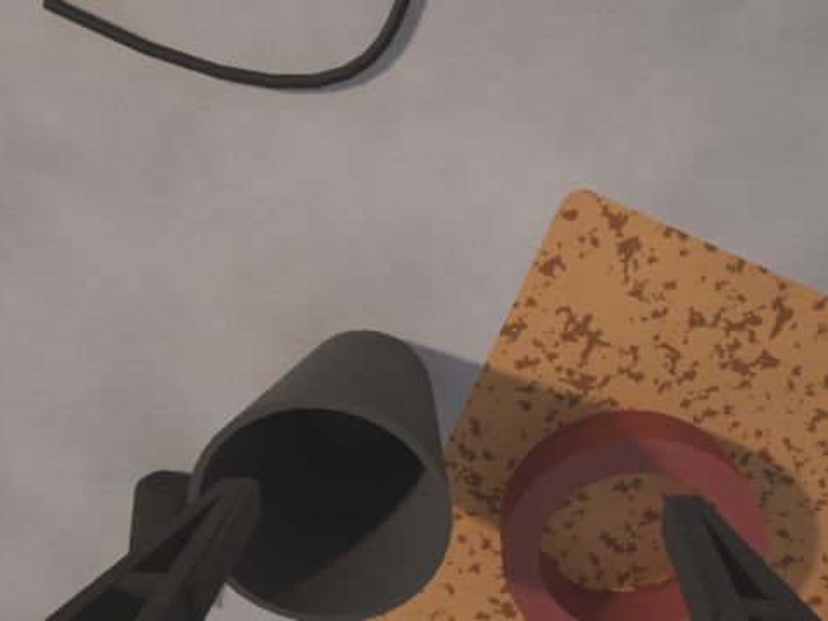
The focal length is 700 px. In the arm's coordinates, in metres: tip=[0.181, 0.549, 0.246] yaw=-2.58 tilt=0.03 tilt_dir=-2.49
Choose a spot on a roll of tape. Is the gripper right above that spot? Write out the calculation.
Roll of tape: pixel (590, 461)
Going straight down, the gripper lands at: (472, 269)
Error right in the picture: about 0.046 m
Error up in the picture: about -0.068 m
Picture right, in the arm's axes = (cos(yaw), sin(yaw)) = (cos(-2.58), sin(-2.58)) = (-0.846, -0.533)
Picture up, in the arm's axes = (-sin(yaw), cos(yaw)) = (0.533, -0.846)
Move = error right * picture right + error up * picture up = 0.046 * (-0.846, -0.533) + (-0.068) * (0.533, -0.846) = (-0.075, 0.033) m
New position = tip + move = (0.181, 0.549) + (-0.075, 0.033) = (0.106, 0.582) m
Length of the move = sqrt((-0.075)^2 + 0.033^2) = 0.082 m
Lined up (within 0.02 m)? 0.082 >= 0.02, so no
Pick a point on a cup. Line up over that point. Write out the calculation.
Cup: pixel (338, 482)
Going straight down, the gripper lands at: (472, 269)
Error right in the picture: about -0.050 m
Error up in the picture: about -0.079 m
Picture right, in the arm's axes = (cos(yaw), sin(yaw)) = (cos(-2.58), sin(-2.58)) = (-0.846, -0.533)
Picture up, in the arm's axes = (-sin(yaw), cos(yaw)) = (0.533, -0.846)
Move = error right * picture right + error up * picture up = -0.050 * (-0.846, -0.533) + (-0.079) * (0.533, -0.846) = (0.000, 0.093) m
New position = tip + move = (0.181, 0.549) + (0.000, 0.093) = (0.181, 0.642) m
Length of the move = sqrt(0.000^2 + 0.093^2) = 0.093 m
Lined up already (within 0.02 m)? 0.093 >= 0.02, so no
